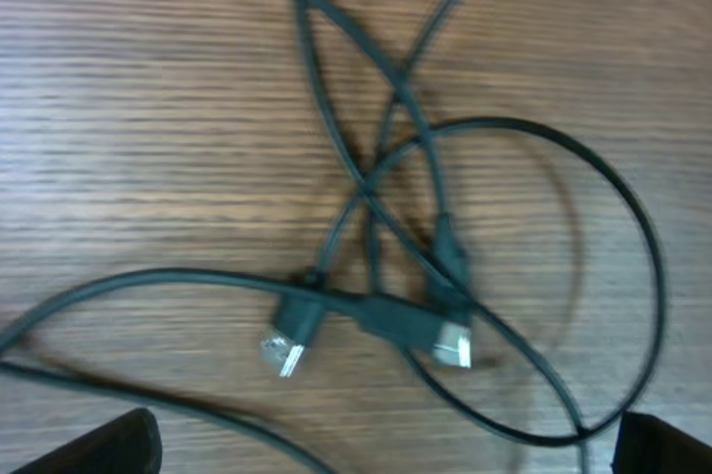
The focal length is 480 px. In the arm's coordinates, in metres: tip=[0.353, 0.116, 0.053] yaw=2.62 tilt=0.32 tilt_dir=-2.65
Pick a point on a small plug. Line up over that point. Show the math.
Small plug: pixel (299, 314)
Going straight down, the gripper lands at: (360, 335)
Gap right in the picture ≈ -0.019 m
Gap up in the picture ≈ 0.010 m
Picture right, in the arm's axes = (cos(yaw), sin(yaw)) = (cos(2.62), sin(2.62)) = (-0.867, 0.498)
Picture up, in the arm's axes = (-sin(yaw), cos(yaw)) = (-0.498, -0.867)
Move = gap right · picture right + gap up · picture up = -0.019 · (-0.867, 0.498) + 0.010 · (-0.498, -0.867) = (0.011, -0.018) m
New position = tip + move = (0.353, 0.116) + (0.011, -0.018) = (0.364, 0.098) m
Length of the move = √(0.011² + (-0.018)²) = 0.021 m
Lined up already (within 0.02 m)? 0.021 ≥ 0.02, so no
